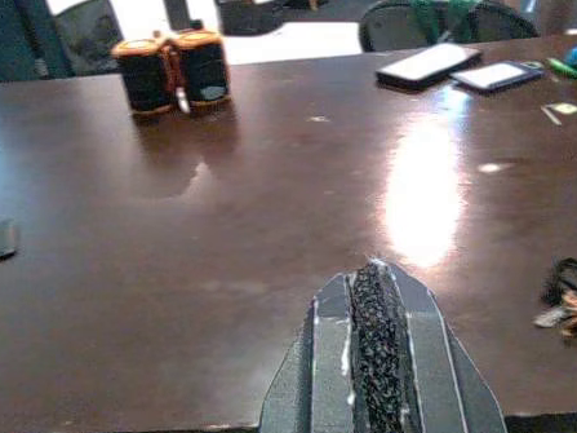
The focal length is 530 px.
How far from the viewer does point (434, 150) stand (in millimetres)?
543

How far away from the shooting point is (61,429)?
0.304 m

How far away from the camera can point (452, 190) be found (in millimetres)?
471

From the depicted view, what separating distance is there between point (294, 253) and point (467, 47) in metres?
0.563

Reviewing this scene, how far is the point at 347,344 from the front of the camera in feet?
0.272

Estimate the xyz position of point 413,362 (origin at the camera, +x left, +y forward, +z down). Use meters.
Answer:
(-0.018, 0.076, 0.021)

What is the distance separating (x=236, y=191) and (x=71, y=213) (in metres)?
0.160

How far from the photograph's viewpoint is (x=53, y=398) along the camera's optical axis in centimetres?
32.5

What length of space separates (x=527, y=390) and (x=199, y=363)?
0.634 ft

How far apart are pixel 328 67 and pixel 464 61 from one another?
199mm

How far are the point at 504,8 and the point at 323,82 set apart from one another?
1.343 ft

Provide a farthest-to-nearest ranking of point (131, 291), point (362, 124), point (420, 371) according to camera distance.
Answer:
point (362, 124), point (131, 291), point (420, 371)

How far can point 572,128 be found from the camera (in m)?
0.546

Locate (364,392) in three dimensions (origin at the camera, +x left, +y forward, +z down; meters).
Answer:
(-0.011, 0.074, 0.025)

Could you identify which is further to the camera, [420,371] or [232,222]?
[232,222]

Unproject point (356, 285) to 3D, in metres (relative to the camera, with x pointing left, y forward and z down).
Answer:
(-0.013, 0.100, 0.013)

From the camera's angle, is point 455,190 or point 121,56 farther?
point 121,56

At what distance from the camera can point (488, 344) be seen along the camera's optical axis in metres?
0.318

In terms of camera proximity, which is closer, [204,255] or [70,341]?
[70,341]

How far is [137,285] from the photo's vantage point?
411 millimetres

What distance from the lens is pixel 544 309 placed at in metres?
0.336

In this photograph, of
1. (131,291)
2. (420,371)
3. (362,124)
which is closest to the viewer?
(420,371)

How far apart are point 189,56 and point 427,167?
360mm
